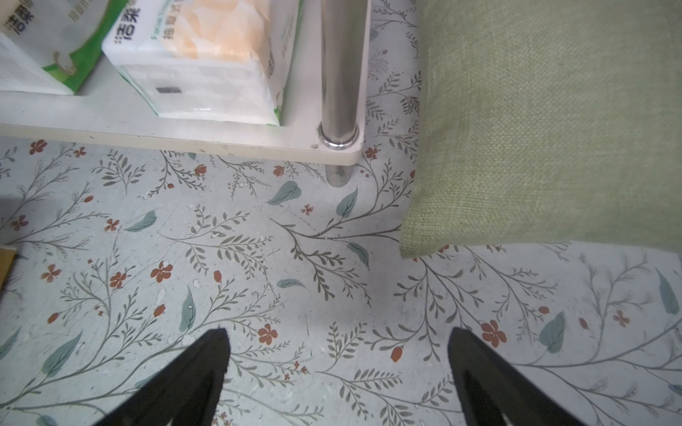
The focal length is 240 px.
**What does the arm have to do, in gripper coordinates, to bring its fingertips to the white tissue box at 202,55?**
0.075 metres left, 0.100 metres up, 0.087 metres forward

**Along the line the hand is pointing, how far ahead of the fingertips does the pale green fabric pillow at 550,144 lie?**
0.068 metres

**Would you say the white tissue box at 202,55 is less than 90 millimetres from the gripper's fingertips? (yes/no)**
No

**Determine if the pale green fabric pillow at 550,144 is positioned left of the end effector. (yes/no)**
No

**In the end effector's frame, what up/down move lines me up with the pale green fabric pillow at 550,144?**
0.060 metres up

